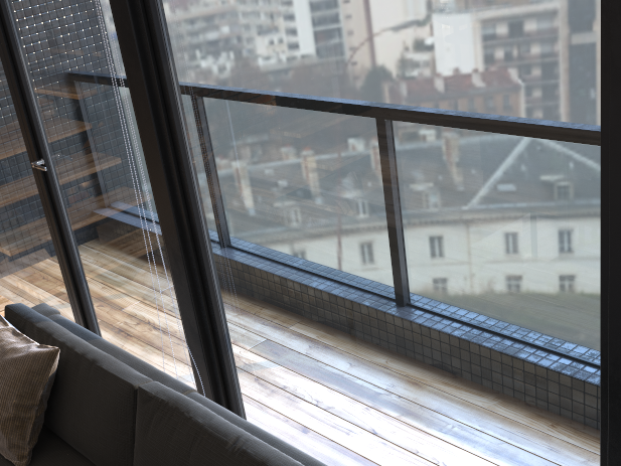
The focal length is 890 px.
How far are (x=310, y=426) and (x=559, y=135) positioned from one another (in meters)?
1.43

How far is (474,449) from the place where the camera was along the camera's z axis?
7.60ft

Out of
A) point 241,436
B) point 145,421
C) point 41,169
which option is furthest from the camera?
point 41,169

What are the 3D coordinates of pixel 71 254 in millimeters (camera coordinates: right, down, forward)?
(-1036, 90, 3816)

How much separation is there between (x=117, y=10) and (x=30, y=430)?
1.34 metres

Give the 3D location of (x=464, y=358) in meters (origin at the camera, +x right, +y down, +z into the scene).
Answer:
(0.38, 0.31, 2.23)

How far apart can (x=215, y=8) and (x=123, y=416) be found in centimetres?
118

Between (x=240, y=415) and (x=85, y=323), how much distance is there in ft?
3.61

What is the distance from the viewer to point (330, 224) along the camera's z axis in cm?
243

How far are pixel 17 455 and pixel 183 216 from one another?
0.94 metres

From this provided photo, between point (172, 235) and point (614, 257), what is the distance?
1.61 meters

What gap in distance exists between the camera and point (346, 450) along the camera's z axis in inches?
109

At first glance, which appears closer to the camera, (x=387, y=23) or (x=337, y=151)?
(x=387, y=23)

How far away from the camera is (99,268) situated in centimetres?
368

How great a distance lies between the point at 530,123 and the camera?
6.05ft

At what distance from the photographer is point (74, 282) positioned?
389 cm

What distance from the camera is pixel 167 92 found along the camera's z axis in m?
2.76

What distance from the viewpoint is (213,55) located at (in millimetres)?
2550

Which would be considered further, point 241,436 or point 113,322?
point 113,322

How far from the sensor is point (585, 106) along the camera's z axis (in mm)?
1740

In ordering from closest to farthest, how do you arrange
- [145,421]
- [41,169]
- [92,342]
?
1. [145,421]
2. [92,342]
3. [41,169]

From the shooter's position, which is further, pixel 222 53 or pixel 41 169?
pixel 41 169

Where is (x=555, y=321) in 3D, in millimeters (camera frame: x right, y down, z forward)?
(528, 193, 1972)
